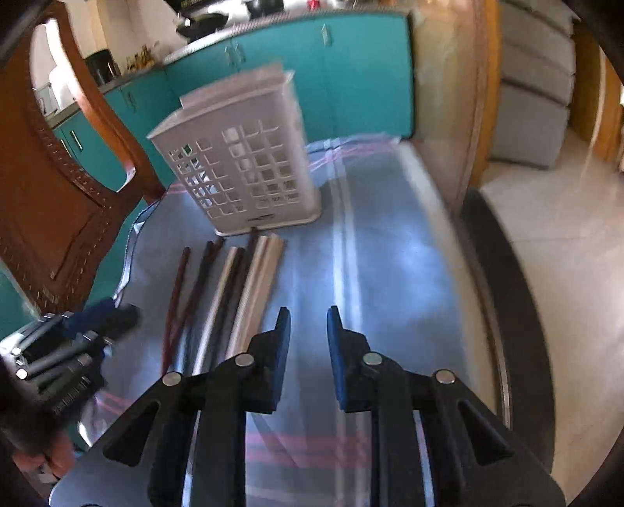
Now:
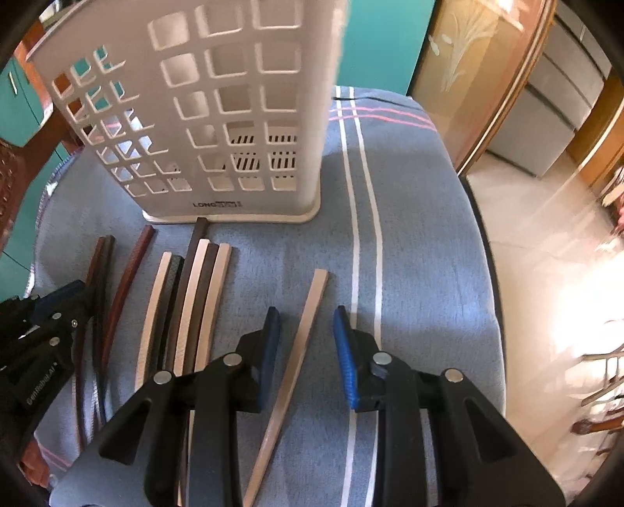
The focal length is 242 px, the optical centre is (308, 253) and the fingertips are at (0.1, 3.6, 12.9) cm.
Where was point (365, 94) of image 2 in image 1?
[346, 140]
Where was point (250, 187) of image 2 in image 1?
[277, 204]
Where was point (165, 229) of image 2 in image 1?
[232, 238]
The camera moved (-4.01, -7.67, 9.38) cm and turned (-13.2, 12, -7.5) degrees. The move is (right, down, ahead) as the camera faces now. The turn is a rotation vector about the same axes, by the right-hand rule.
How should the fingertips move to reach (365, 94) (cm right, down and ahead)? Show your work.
Same point in image 1: (346, 140)
Lens distortion: too large to triangulate
Depth ≈ 19.7 cm
Right of the camera ≈ 5.6 cm
Down from the camera ≈ -15.8 cm
From the fingertips = (right, down, depth) - fingertips = (5.6, -15.8, 19.7) - (0.1, 3.6, 12.9) = (5.5, -19.4, 6.8) cm
Between the fingers? no
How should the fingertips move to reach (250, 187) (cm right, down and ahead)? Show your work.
Same point in image 1: (277, 204)
Lens distortion: small
Corrected for the turn = (277, 204) rotated by (13.2, -12, 7.5) degrees = (230, 130)
Parallax in y = 130 - 187 = -57 px
Pixels from centre = 130 - 253 = -123 px
Depth = (focal length · move down - pixels from centre · move ahead) / parallax = (242 · (-7.67) - (-123) · 9.38) / (-57) = (-1856.14 - (-1153.74)) / (-57) = -702.4 / (-57) = 12.3 cm
Right of the camera ≈ -3.1 cm
Down from the camera ≈ -3.5 cm
From the fingertips = (right, down, depth) - fingertips = (-3.1, -3.5, 12.3) - (0.1, 3.6, 12.9) = (-3.2, -7.1, -0.6) cm
Between the fingers? no
